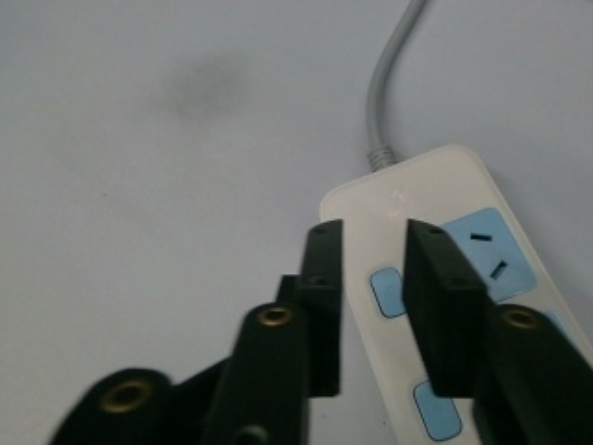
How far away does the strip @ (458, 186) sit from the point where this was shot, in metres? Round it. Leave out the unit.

0.15

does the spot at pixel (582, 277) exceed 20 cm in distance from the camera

no

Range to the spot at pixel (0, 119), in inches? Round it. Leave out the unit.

11

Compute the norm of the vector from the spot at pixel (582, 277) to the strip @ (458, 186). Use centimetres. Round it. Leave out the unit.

7

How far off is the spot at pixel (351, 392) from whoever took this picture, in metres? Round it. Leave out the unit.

0.16

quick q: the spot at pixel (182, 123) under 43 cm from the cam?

yes

